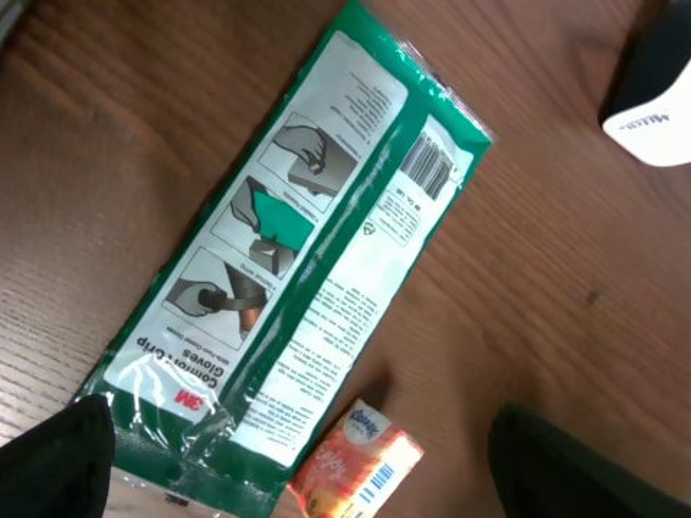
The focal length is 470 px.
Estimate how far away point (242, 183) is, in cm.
26.1
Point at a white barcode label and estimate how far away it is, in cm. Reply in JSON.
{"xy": [426, 166], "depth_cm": 30.7}
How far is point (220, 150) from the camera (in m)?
0.269
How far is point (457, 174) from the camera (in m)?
0.319
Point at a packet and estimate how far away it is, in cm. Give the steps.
Location: (222, 369)
Edge pixels: (154, 482), (428, 71)
Apparent size = √((428 − 154)² + (482 − 71)²) = 494 px
Real size ≈ 30.2 cm
Distance = focal length × real size / apparent size = 470 × 30.2 / 494 = 28.7 cm
